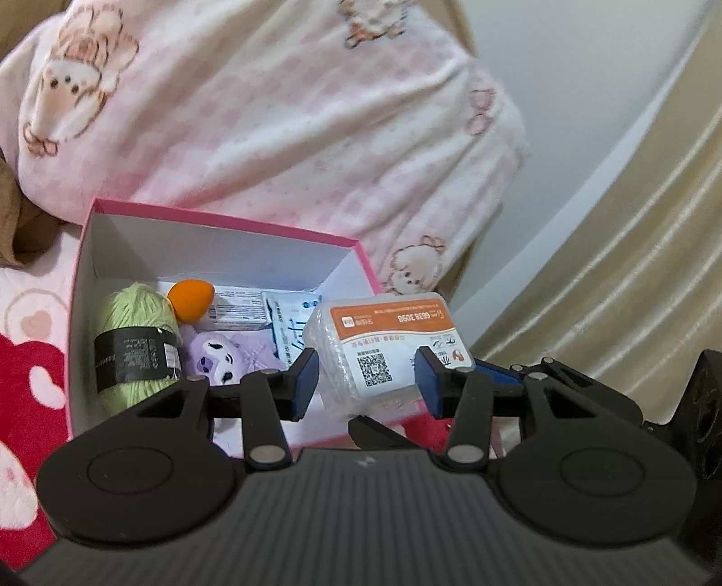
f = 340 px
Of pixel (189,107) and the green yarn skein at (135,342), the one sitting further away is pixel (189,107).
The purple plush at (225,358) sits 0.27 m from the camera.
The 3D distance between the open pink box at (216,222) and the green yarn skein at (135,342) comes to 0.13 m.
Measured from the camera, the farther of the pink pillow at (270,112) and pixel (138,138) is the pink pillow at (270,112).
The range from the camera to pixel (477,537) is 0.04 m.
